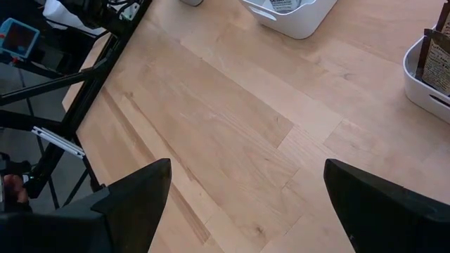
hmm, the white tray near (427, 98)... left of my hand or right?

right

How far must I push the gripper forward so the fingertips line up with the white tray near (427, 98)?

About 0.137 metres along the axis.

